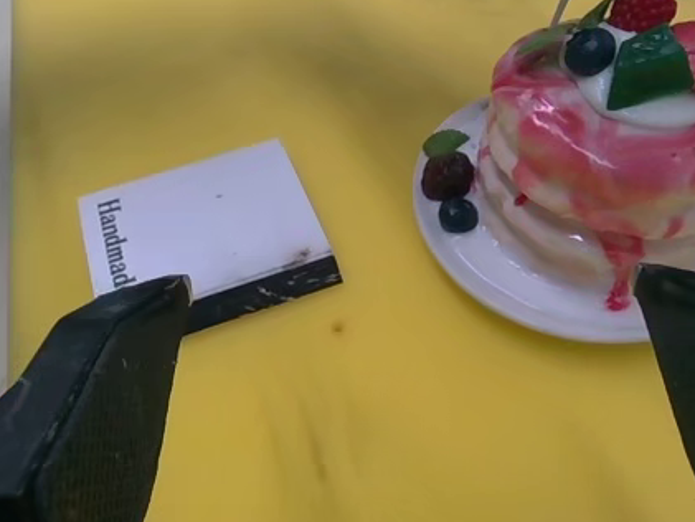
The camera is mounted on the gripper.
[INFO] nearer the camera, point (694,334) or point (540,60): Point (694,334)
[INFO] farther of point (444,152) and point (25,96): Point (25,96)
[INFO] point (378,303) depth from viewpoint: 230mm
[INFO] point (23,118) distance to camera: 296mm
